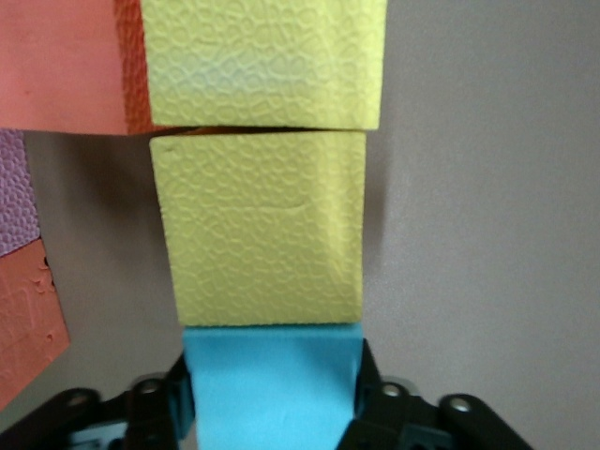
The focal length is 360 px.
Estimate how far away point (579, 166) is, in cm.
15.6
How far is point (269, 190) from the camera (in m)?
0.10
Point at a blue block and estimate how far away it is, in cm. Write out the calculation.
Location: (273, 384)
Edges: (192, 390), (355, 386)
Size in pixels = sqrt((355 - 192)**2 + (390 - 386)**2) = 163 px
Real size ~ 5.7 cm
Depth = focal length * real size / size in pixels = 360 * 5.7 / 163 = 12.6 cm
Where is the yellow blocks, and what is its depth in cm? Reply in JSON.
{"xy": [258, 226], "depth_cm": 10.7}
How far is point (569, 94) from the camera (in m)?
0.15
